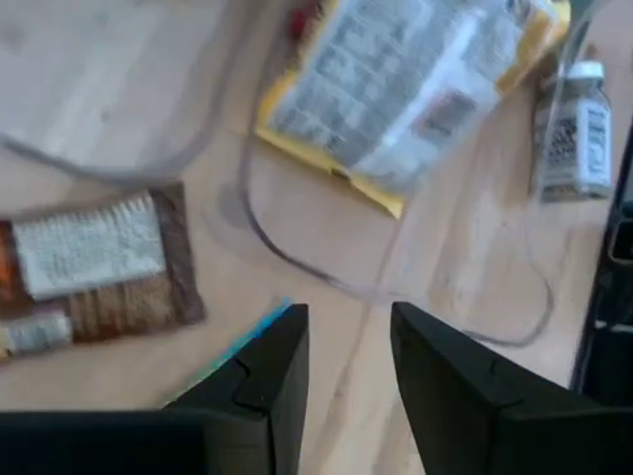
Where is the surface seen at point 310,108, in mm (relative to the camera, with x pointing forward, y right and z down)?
(225, -3, -68)

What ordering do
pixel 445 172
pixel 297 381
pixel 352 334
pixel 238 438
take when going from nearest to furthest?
pixel 238 438, pixel 297 381, pixel 352 334, pixel 445 172

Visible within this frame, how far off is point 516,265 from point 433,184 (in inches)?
4.11

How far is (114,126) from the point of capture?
209mm

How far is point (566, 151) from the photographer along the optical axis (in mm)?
343

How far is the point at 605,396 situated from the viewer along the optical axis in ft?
1.297

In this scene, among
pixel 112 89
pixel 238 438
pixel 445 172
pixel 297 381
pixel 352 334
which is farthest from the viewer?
pixel 445 172

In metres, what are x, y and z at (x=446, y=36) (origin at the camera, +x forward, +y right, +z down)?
(0.193, 0.058, -0.090)

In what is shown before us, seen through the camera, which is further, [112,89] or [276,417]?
[112,89]

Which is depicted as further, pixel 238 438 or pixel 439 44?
pixel 439 44

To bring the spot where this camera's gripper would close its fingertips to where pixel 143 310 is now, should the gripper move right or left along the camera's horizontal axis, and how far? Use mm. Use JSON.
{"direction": "left", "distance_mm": 90}

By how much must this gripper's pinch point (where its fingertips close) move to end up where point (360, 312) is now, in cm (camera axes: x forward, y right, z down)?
(16.3, 2.0, 2.7)

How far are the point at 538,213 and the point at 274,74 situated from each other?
0.818 feet

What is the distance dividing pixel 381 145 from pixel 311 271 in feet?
0.273

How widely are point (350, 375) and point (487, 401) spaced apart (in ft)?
0.703

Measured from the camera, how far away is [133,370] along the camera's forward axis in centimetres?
20.5

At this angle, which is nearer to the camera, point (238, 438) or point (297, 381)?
point (238, 438)

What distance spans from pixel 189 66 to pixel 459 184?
205 mm

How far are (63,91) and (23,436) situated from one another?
0.686 feet

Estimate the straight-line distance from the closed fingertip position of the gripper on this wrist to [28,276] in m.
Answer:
0.135

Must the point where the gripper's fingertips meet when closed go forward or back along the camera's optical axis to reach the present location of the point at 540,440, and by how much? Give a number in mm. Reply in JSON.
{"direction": "back", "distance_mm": 60}

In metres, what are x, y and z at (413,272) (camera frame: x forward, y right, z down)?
(0.294, 0.066, 0.024)

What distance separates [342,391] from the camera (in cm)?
26.2

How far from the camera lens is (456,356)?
0.074m

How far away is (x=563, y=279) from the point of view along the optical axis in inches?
14.63

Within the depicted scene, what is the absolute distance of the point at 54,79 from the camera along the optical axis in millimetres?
198

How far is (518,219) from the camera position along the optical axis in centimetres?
35.0
